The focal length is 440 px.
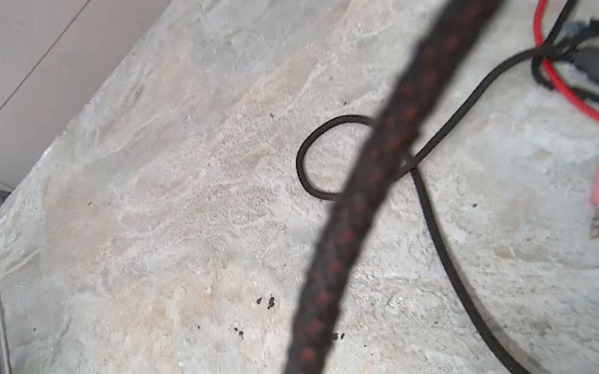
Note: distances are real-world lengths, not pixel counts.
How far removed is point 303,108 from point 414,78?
10.64 inches

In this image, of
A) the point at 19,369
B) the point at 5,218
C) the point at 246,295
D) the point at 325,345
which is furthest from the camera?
the point at 5,218

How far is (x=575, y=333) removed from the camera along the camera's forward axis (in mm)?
185

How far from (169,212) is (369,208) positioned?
0.31 metres

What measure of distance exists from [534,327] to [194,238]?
21.4cm

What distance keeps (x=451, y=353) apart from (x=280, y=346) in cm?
9.0

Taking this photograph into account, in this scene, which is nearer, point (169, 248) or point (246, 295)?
point (246, 295)

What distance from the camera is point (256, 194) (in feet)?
0.99

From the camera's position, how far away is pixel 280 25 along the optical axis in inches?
14.82

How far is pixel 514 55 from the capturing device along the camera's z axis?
0.26 meters

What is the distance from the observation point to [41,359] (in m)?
0.33

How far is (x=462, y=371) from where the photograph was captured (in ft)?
0.65

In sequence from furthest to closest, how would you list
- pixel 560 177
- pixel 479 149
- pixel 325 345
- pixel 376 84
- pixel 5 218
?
pixel 5 218
pixel 376 84
pixel 479 149
pixel 560 177
pixel 325 345

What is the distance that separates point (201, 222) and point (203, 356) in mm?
91

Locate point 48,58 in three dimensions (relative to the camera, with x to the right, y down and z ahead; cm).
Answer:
(-29.7, -13.9, 50.5)

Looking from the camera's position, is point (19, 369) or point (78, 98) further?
point (78, 98)

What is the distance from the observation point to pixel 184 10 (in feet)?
1.54

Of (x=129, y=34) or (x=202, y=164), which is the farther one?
(x=129, y=34)

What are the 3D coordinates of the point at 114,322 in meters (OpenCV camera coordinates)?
(-0.139, 0.095, 0.312)

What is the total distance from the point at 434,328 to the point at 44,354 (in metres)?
0.30

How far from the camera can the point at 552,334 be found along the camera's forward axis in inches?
7.44

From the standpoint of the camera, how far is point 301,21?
0.36m

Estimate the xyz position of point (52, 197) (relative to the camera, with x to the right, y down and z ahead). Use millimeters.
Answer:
(-257, 11, 434)
